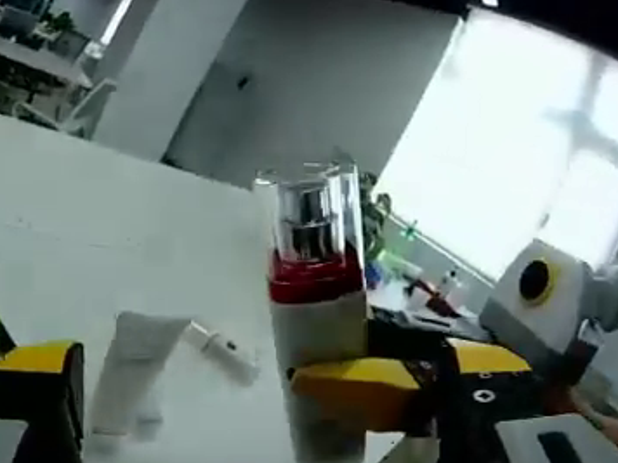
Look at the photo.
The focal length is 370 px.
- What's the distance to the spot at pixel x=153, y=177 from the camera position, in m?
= 1.109
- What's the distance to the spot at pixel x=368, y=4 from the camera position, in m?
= 2.892
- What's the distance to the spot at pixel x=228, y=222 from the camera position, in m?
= 1.130
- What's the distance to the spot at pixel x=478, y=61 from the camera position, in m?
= 2.359
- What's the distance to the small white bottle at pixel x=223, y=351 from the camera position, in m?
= 0.516
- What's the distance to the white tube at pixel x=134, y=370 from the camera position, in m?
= 0.249
